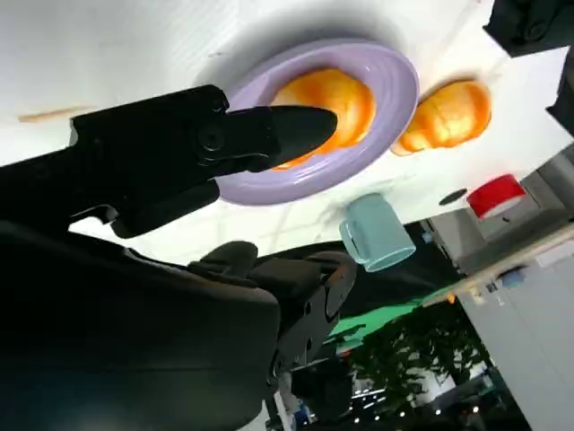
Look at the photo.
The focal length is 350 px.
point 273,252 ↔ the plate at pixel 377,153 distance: 0.287 metres
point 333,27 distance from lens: 0.240 metres
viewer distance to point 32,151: 0.239 metres
